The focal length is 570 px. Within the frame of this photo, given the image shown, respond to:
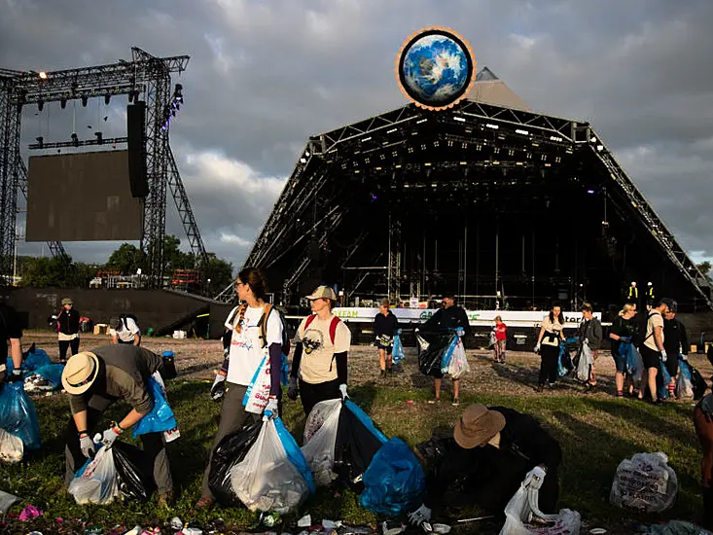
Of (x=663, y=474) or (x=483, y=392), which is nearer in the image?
(x=663, y=474)

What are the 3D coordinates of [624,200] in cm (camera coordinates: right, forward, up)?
(947, 1983, 235)

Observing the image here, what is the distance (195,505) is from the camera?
4029 mm

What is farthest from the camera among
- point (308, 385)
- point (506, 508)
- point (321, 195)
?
point (321, 195)

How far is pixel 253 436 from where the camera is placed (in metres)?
3.82

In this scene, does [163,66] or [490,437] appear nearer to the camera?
[490,437]

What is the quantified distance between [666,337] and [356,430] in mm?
5548

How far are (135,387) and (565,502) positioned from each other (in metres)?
3.12

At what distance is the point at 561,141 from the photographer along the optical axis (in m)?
18.6

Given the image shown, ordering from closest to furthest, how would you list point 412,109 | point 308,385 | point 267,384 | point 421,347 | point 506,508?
point 506,508 < point 267,384 < point 308,385 < point 421,347 < point 412,109

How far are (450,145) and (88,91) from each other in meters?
16.4

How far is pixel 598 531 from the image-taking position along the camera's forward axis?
11.7 ft

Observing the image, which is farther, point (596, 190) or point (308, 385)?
point (596, 190)

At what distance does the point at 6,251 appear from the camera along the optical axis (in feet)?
90.9

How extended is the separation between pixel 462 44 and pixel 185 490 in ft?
52.1

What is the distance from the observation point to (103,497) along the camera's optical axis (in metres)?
3.96

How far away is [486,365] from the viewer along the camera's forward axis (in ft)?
45.5

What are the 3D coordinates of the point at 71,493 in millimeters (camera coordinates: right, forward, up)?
(-1962, 4018, -1559)

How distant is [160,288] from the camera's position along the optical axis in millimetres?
23405

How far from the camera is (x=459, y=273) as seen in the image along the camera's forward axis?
2740 centimetres

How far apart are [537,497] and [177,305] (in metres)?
20.5

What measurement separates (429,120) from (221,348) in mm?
10172

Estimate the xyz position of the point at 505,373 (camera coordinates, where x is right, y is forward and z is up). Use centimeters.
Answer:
(322, 1224, -228)
